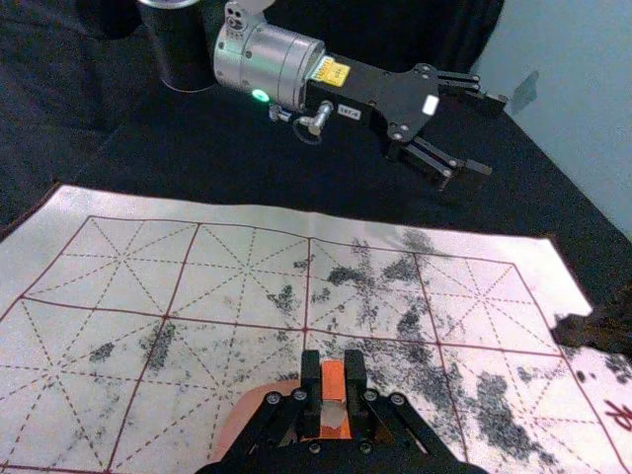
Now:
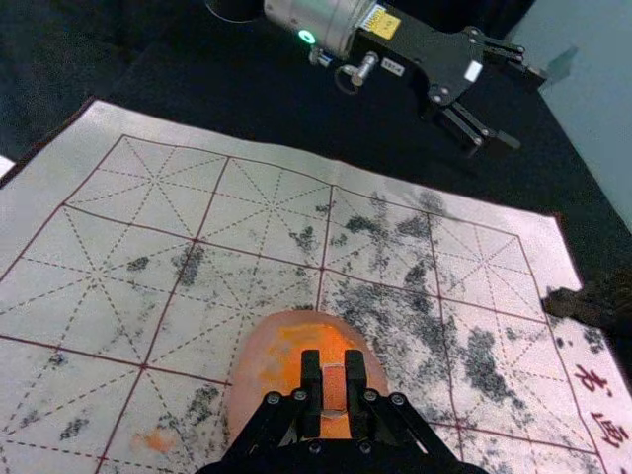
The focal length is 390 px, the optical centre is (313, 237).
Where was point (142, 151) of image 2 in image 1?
[109, 230]
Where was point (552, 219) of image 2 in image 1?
[546, 241]
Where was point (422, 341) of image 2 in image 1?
[424, 397]
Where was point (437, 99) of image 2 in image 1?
[398, 136]
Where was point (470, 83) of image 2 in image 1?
[429, 117]
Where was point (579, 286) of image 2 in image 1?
[589, 310]
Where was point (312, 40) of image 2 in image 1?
[266, 98]
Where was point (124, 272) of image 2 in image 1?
[86, 363]
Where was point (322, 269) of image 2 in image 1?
[305, 329]
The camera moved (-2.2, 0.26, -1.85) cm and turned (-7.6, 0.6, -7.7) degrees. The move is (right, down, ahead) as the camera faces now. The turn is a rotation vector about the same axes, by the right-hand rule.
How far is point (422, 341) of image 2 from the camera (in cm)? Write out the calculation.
Same point in image 1: (424, 397)
Lens distortion: small
With the camera's turn undone = (424, 397) rotated by (7.6, -0.6, 7.7) degrees = (397, 351)
Parallax in x = 397 − 422 = -25 px
Pixels from centre = 397 − 313 = 84 px
Depth = (focal length × move right − pixels from centre × move ahead) / parallax = (390 × (-2.2) − 84 × (-1.85)) / (-25) = (-858 − (-155.4)) / (-25) = -702.6 / (-25) = 28.1 cm
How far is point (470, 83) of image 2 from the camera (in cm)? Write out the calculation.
Same point in image 1: (429, 117)
Lens distortion: small
With the camera's turn undone = (429, 117) rotated by (7.6, -0.6, 7.7) degrees = (449, 76)
Parallax in x = 449 − 470 = -21 px
Pixels from centre = 449 − 313 = 136 px
Depth = (focal length × move right − pixels from centre × move ahead) / parallax = (390 × (-2.2) − 136 × (-1.85)) / (-21) = (-858 − (-251.6)) / (-21) = -606.4 / (-21) = 28.9 cm
